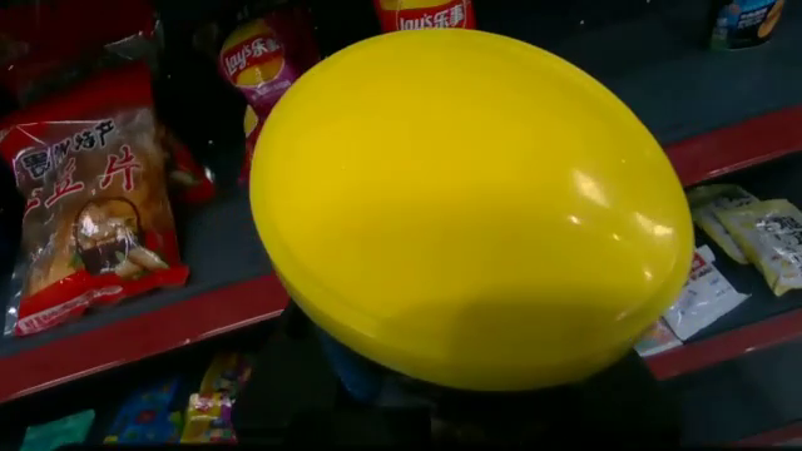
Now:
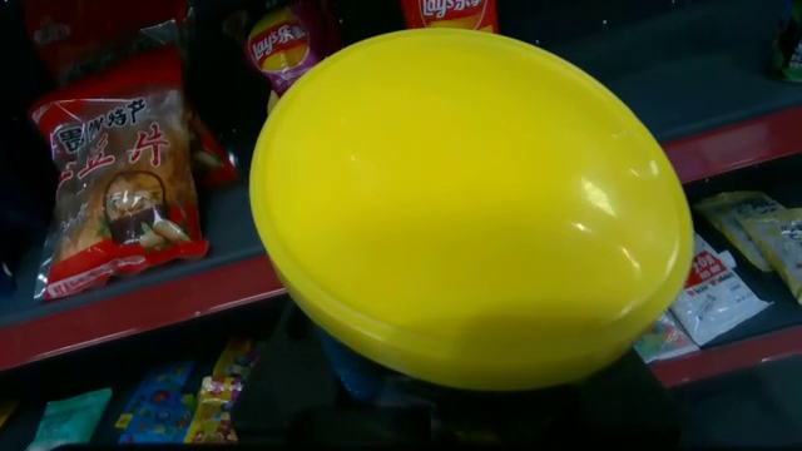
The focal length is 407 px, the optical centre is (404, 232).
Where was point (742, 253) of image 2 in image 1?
[720, 247]
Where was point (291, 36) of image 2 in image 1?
[265, 50]
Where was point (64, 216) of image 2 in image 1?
[32, 246]
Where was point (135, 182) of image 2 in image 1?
[107, 209]
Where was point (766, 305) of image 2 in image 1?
[744, 297]
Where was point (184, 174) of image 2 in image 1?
[160, 197]
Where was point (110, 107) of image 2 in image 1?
[77, 129]
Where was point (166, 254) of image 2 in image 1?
[143, 283]
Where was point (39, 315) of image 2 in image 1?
[9, 352]
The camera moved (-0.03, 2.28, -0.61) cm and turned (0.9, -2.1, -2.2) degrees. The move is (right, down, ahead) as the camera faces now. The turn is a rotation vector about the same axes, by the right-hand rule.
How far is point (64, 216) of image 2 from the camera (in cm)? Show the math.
Same point in image 1: (32, 246)
Lens distortion: small
Corrected for the turn = (32, 246) rotated by (-0.9, 2.1, 2.2) degrees = (58, 238)
Disparity in y = 238 - 216 = 22 px
Pixels from centre = 238 - 232 = 6 px
Depth = (focal length * move down - pixels from centre * move ahead) / disparity = (407 * 2.28 - 6 * (-0.61)) / 22 = (927.96 - (-3.66)) / 22 = 931.62 / 22 = 42.3 cm
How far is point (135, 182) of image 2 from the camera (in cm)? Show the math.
Same point in image 1: (107, 209)
Lens distortion: small
Corrected for the turn = (107, 209) rotated by (-0.9, 2.1, 2.2) degrees = (130, 205)
Disparity in y = 205 - 182 = 23 px
Pixels from centre = 205 - 232 = -27 px
Depth = (focal length * move down - pixels from centre * move ahead) / disparity = (407 * 2.28 - (-27) * (-0.61)) / 23 = (927.96 - 16.47) / 23 = 911.49 / 23 = 39.6 cm
